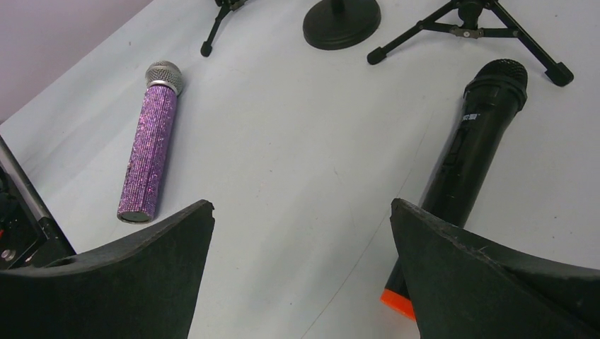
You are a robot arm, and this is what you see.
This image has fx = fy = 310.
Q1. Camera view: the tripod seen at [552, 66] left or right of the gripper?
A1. right

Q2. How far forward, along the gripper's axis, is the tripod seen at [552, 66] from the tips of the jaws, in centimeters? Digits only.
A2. 17.8

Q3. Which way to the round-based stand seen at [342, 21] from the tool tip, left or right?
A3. right

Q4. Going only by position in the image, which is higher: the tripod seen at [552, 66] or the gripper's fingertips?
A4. the tripod seen at [552, 66]

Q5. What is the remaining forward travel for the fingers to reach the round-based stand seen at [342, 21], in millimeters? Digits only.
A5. 335

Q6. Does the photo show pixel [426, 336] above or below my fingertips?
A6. below

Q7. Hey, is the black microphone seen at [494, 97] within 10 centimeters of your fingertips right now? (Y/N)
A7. N

